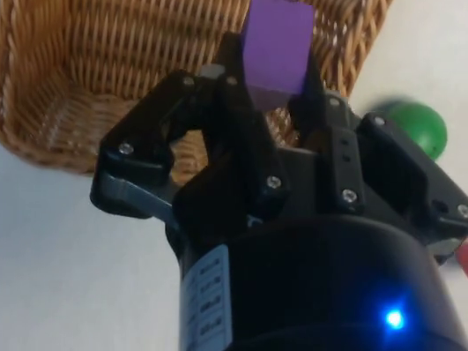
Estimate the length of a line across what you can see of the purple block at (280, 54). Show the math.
Actual size ~ 2.7 cm
Opposite edges: (242, 47), (308, 60)
Apparent size = sqrt((308 - 242)**2 + (60 - 47)**2) = 67 px
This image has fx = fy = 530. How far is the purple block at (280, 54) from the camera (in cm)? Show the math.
Depth = focal length * actual size / apparent size = 530 * 2.7 / 67 = 21.4 cm
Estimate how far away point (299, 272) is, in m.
0.108
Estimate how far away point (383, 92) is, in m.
0.364
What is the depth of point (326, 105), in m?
0.188
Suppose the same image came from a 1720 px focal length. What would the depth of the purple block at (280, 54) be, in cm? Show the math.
Depth = focal length * actual size / apparent size = 1720 * 2.7 / 67 = 69.3 cm
